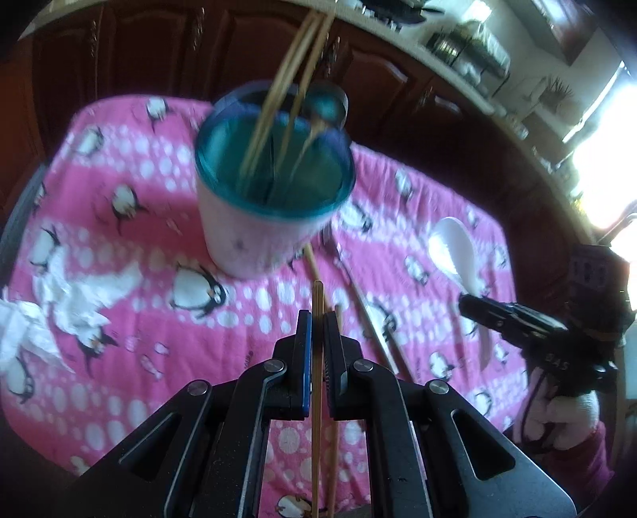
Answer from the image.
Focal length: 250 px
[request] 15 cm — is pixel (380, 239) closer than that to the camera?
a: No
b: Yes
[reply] a
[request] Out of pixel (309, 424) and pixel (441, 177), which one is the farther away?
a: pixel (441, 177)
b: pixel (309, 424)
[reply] a
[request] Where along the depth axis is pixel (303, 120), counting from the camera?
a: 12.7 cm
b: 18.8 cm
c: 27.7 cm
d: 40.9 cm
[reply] b
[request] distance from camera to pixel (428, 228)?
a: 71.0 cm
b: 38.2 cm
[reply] b
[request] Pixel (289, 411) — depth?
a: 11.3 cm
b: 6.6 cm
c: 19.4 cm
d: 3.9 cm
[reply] b
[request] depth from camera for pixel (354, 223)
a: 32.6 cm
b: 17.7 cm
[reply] a
